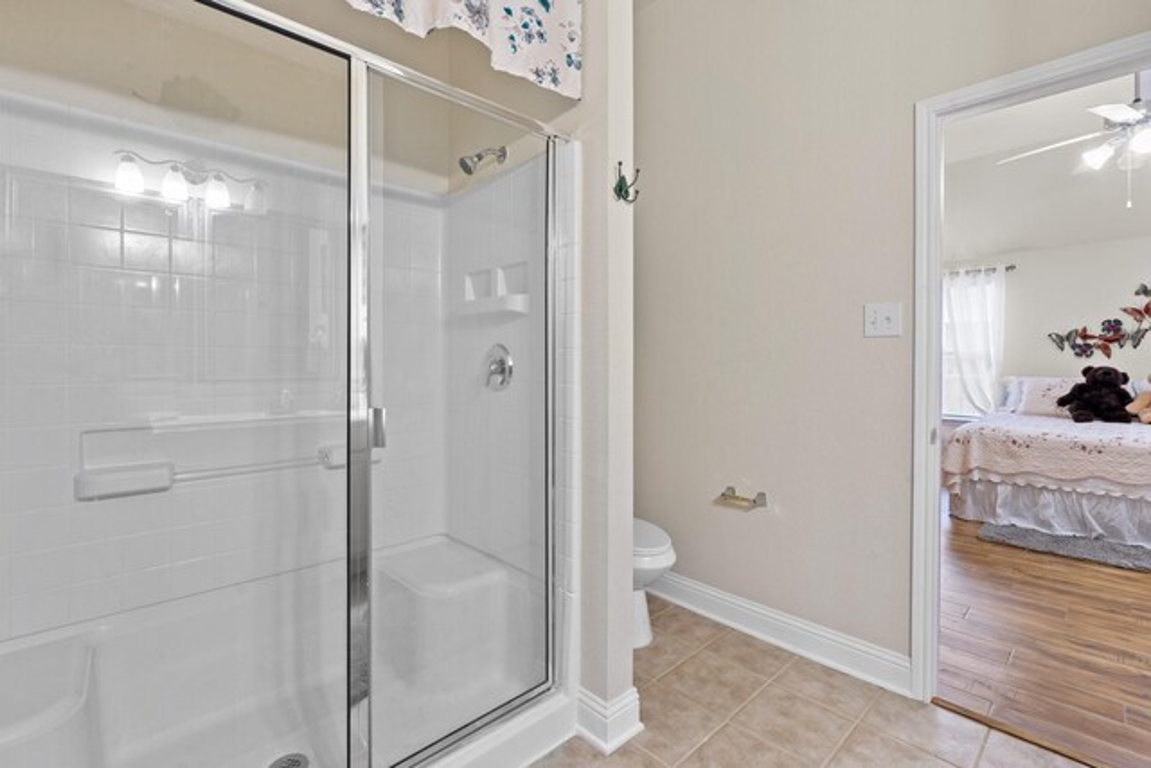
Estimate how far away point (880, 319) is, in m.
1.856
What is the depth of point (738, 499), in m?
2.299
